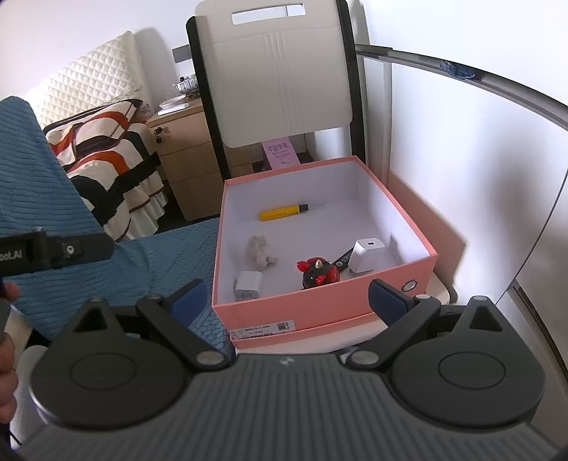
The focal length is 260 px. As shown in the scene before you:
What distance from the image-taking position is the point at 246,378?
0.05 m

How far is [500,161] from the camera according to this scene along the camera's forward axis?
0.24 metres

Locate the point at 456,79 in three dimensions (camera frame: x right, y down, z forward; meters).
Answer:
(0.226, -0.191, 0.270)

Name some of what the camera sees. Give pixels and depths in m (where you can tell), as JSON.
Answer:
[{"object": "blue textured cloth", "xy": [42, 198]}, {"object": "white cube charger", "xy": [367, 255], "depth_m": 0.429}, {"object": "pink open box", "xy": [319, 308], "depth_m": 0.330}, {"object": "yellow screwdriver", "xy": [282, 212], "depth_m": 0.622}, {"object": "black tag", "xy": [343, 260], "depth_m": 0.483}, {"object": "small white plug", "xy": [248, 283], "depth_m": 0.444}]

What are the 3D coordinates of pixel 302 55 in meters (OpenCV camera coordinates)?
(0.025, -0.343, 0.477)

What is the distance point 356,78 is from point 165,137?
2.803 ft

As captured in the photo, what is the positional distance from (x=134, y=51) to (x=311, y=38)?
3.814ft

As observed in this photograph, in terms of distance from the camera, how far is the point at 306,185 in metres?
0.61

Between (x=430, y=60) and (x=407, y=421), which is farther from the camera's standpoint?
(x=430, y=60)

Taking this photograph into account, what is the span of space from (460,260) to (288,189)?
398 mm

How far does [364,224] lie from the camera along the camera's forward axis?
571 millimetres

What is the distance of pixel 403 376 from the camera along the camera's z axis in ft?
0.15

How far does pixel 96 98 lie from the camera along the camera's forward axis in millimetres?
1038

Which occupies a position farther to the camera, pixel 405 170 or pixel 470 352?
pixel 405 170

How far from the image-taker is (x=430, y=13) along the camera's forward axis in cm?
25.3

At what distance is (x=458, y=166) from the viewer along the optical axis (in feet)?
1.08

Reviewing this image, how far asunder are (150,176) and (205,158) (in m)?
0.27

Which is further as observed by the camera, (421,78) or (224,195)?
(224,195)
